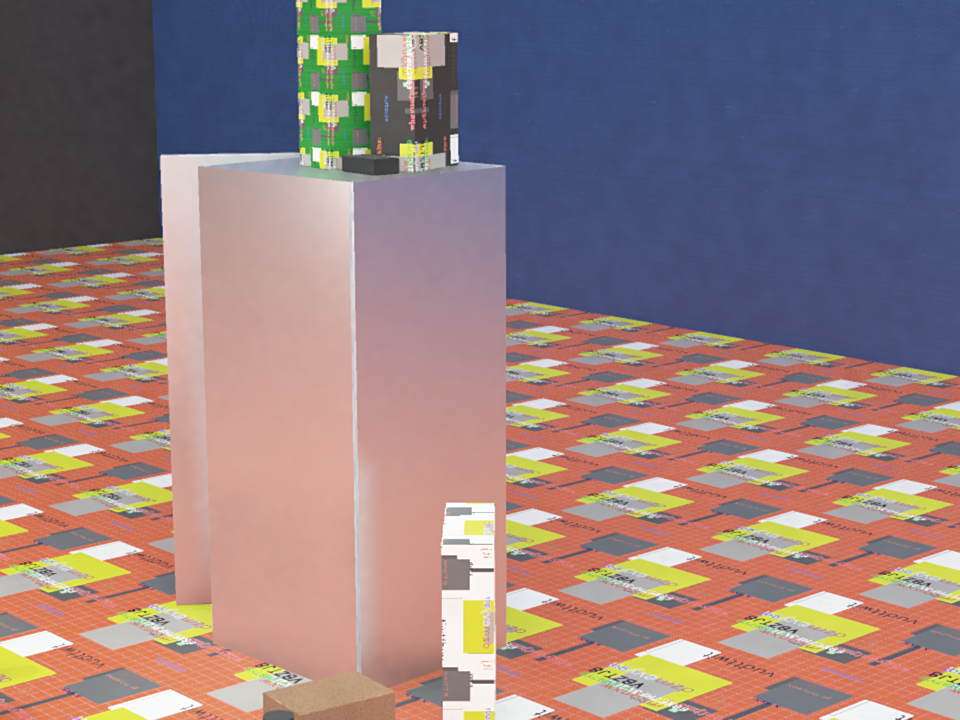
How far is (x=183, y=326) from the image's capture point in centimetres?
251.3

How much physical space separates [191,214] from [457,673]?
74.0 cm

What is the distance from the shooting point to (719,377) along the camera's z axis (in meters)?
4.02

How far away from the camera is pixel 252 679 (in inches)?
91.23

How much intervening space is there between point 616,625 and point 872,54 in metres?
1.95

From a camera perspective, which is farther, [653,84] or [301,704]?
[653,84]

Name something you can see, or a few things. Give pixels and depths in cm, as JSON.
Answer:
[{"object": "box", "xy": [414, 98], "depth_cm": 223.2}]

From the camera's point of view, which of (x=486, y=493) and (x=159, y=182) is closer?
(x=486, y=493)

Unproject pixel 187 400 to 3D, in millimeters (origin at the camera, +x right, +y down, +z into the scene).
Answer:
(-375, 52, 2532)

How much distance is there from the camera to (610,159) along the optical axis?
466.8 centimetres

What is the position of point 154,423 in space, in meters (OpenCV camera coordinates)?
(-0.599, 0.117, 3.632)

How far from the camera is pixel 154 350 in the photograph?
14.210 feet

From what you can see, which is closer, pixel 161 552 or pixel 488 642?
pixel 488 642

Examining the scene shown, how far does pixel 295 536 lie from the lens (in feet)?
7.54

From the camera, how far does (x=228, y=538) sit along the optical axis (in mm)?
2390

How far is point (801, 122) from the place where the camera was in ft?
13.88

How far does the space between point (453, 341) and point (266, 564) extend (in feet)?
1.15

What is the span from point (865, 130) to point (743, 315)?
53.6cm
